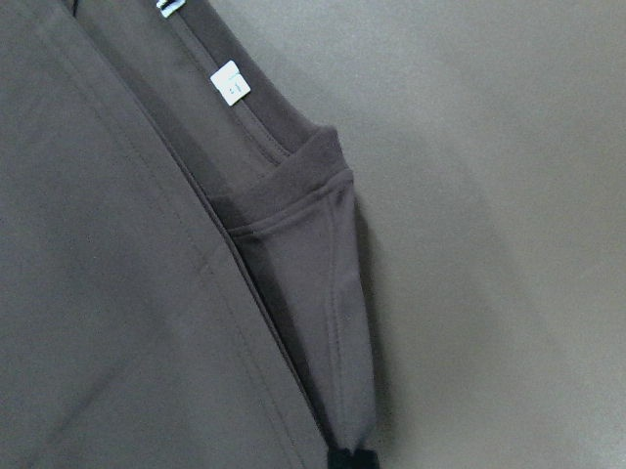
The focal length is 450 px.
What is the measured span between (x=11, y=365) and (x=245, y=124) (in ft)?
0.58

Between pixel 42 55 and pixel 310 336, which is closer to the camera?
pixel 310 336

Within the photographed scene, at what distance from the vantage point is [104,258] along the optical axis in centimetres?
22.3

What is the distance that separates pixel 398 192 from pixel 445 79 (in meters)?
0.05

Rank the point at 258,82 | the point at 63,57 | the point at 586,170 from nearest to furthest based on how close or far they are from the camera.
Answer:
1. the point at 586,170
2. the point at 258,82
3. the point at 63,57

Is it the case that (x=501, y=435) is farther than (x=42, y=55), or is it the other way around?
(x=42, y=55)

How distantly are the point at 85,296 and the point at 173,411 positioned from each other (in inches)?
2.85

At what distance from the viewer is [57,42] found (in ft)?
0.75

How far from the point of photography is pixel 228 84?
0.21 metres

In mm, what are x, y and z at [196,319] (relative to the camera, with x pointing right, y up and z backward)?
(-55, -40, -210)

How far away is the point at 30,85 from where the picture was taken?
233mm

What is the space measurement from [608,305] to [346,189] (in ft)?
0.39

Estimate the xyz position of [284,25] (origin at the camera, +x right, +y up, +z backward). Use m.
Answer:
(-0.014, 0.097, -0.211)

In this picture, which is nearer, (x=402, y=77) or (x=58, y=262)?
(x=402, y=77)

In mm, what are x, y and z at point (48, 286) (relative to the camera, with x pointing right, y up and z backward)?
(-136, -28, -231)

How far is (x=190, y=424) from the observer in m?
0.21

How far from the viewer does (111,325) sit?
0.733ft

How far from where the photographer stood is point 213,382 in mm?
205

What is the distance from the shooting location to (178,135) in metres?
0.21

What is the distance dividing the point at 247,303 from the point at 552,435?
5.56 inches

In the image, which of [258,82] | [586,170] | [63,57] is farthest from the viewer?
[63,57]

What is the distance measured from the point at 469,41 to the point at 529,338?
5.13 inches

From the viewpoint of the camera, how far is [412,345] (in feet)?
0.66
